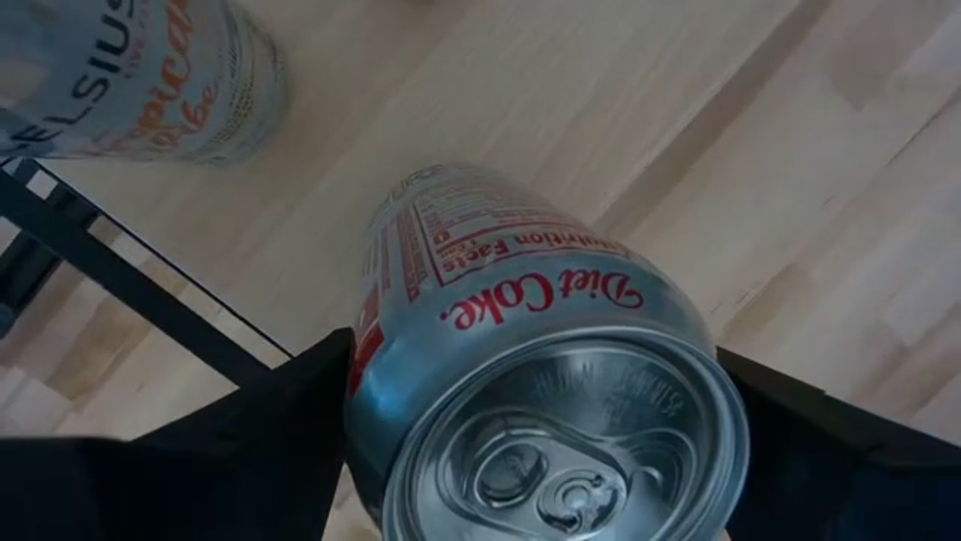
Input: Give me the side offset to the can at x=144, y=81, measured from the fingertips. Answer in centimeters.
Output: It's 7.2 cm to the left.
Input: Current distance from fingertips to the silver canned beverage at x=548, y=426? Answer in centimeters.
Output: Distance is 4.3 cm.
